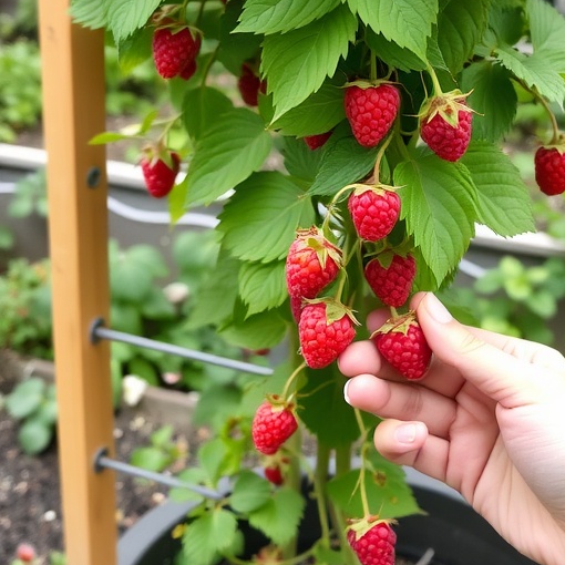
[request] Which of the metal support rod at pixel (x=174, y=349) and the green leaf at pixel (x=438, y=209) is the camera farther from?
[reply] The metal support rod.
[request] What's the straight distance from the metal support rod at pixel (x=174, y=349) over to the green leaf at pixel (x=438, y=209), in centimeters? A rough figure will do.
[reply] Around 30 centimeters.
